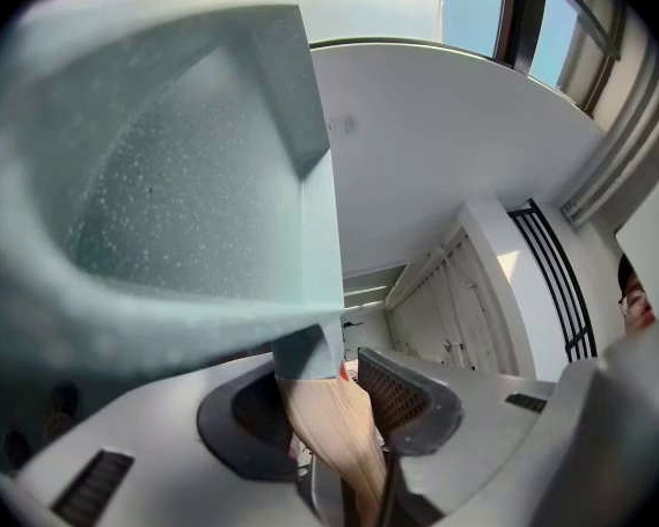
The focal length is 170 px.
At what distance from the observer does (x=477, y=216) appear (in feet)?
4.38

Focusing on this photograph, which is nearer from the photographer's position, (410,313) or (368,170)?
(368,170)

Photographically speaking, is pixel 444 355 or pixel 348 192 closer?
pixel 348 192

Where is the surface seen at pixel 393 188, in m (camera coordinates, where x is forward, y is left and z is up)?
(1.176, -0.461, 0.550)

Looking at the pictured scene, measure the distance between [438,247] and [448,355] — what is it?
74.92 inches

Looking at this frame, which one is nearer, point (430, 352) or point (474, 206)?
point (474, 206)

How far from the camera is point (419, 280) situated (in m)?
3.17

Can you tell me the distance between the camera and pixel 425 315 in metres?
3.12

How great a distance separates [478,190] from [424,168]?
0.82 meters

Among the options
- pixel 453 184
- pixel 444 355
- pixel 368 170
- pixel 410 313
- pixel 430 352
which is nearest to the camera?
pixel 368 170

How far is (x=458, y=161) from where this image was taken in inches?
39.80

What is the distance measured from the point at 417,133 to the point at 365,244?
1130 millimetres

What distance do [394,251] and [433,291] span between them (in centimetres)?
146.5

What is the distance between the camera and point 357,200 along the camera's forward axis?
122.5 centimetres

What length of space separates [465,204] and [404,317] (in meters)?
3.00

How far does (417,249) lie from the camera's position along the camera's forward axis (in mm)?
2155

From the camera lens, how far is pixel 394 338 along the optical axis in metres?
3.74

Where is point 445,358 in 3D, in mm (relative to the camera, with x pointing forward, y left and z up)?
(2559, -2083, -1701)

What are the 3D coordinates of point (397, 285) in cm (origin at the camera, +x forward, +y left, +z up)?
(373.4, -152.7, -49.0)

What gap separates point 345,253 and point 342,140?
1.17m

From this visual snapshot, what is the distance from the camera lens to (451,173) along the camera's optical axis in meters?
1.10

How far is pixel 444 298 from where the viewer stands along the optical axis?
99.20 inches

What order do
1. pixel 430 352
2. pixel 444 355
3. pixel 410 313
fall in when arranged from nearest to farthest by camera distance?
pixel 444 355 → pixel 430 352 → pixel 410 313
